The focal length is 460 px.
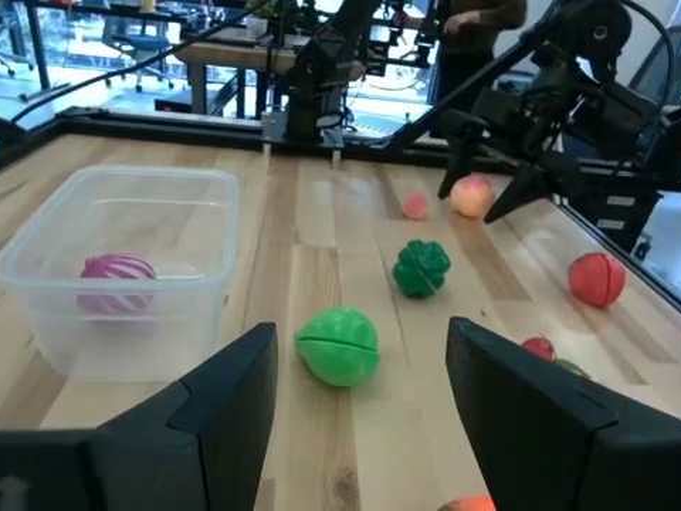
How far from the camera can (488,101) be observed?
526mm

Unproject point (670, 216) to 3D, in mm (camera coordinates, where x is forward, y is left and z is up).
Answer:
(3052, -2121, 250)

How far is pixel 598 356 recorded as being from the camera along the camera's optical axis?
370mm

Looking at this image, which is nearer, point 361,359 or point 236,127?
point 361,359

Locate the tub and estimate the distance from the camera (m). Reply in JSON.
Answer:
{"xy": [119, 263], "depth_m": 0.294}

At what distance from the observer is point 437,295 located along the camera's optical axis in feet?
1.367

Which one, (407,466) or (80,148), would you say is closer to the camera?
(407,466)

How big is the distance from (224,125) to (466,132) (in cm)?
38.7

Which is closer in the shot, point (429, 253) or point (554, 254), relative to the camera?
point (429, 253)

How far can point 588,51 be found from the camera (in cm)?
51.6

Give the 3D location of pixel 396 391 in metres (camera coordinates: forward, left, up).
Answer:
(0.307, -0.037, -0.090)

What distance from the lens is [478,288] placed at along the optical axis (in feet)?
1.430

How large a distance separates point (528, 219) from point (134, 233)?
477 millimetres

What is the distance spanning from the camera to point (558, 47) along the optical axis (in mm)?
547

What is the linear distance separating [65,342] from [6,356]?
73mm

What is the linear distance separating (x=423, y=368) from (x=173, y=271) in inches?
8.81

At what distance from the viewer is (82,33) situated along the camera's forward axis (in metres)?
3.619

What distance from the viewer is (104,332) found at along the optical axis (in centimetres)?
24.7
